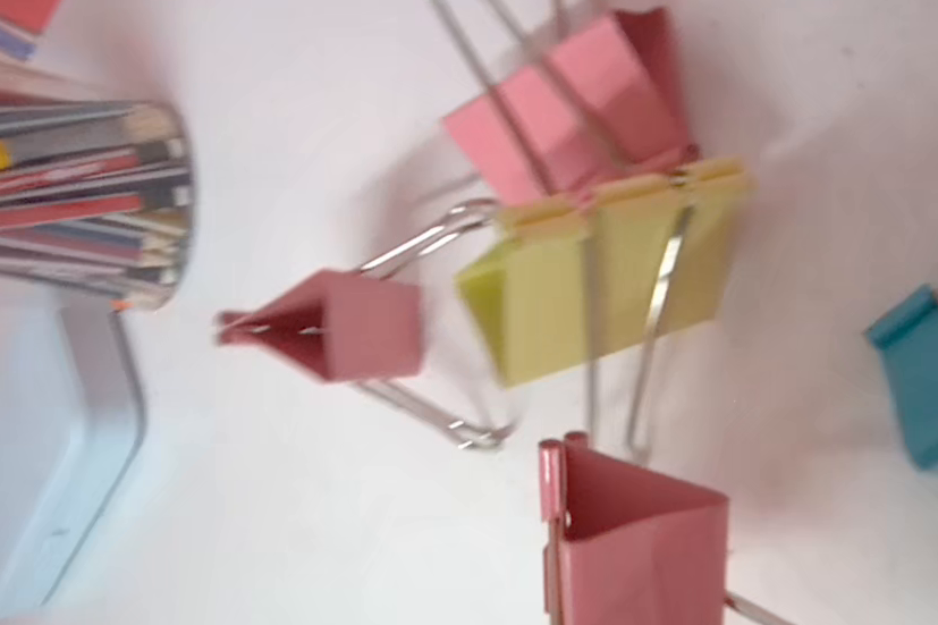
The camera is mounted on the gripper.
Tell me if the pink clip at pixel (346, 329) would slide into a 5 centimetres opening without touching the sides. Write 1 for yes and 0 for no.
1

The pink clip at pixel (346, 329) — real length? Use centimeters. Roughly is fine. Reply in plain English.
Probably 5 centimetres.

